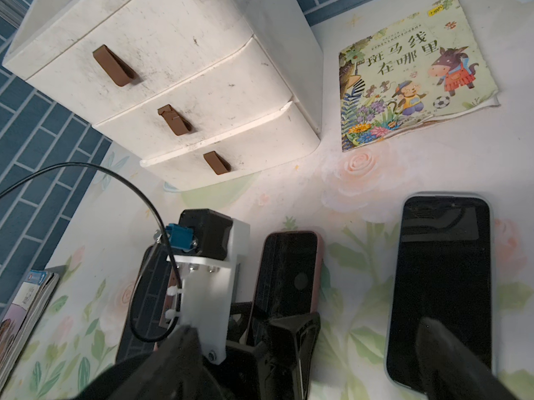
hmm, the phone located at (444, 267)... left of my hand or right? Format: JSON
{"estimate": "right"}
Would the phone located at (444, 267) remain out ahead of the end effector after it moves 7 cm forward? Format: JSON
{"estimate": true}
